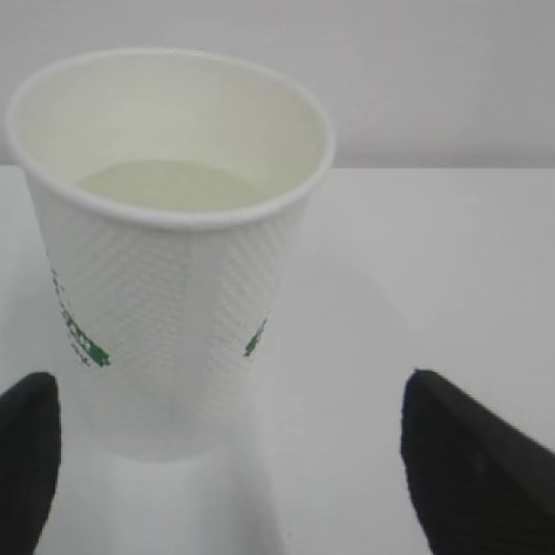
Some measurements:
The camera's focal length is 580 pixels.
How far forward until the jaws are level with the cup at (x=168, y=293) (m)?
0.010

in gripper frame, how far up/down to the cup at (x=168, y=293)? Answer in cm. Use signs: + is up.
2.3

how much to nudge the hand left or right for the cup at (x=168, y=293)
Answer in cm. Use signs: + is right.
-1.3

